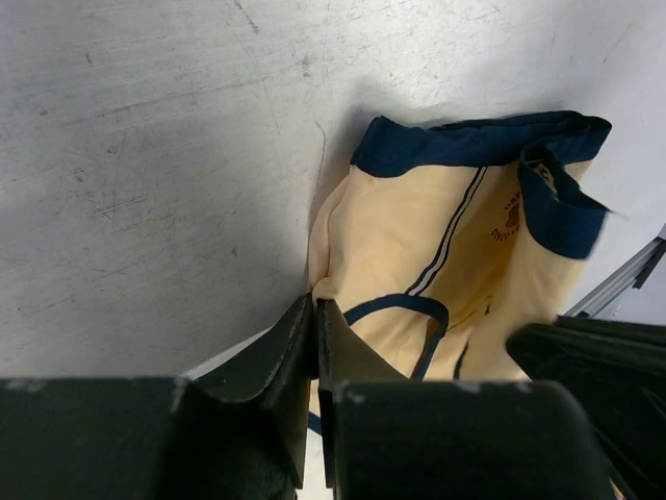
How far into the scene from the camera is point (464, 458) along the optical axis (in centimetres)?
2.9

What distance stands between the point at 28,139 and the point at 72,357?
0.058 m

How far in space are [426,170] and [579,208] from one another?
0.050 m

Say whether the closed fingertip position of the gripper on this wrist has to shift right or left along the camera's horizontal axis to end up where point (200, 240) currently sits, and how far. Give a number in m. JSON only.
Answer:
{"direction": "left", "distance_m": 0.030}

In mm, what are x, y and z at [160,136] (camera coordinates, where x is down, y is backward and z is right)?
(-26, -90, -37)

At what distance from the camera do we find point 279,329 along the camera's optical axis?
4.21 inches

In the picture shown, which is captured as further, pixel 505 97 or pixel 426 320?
pixel 426 320

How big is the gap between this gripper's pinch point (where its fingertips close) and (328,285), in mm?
8

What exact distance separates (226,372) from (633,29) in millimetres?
242

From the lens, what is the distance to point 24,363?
9.8 cm

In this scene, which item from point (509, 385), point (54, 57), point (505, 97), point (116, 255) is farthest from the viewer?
point (505, 97)

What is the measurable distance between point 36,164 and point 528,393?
9.0 cm

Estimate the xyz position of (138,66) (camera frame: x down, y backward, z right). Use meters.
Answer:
(-0.037, -0.080, -0.038)

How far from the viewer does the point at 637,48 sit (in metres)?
0.210

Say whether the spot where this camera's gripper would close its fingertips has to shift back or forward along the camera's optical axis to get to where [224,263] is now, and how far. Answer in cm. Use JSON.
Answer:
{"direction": "back", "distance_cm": 3.0}

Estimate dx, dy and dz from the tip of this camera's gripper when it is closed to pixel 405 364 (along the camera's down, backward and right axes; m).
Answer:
(0.038, -0.057, 0.043)

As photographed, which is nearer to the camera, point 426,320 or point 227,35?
point 227,35

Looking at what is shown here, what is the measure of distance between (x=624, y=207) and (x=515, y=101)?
27.3cm

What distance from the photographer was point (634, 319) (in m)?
0.689

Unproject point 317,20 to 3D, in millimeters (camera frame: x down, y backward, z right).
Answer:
(-56, -97, -3)

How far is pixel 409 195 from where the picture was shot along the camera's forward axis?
14.9cm

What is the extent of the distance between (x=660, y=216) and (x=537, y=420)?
23.69 inches

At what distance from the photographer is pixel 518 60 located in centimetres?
15.4

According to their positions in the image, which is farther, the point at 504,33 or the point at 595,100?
the point at 595,100

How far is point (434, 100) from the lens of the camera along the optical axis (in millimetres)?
137

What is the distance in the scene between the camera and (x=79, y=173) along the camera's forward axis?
0.274 ft

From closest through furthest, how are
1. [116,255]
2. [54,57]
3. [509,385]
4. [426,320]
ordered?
[509,385] < [54,57] < [116,255] < [426,320]
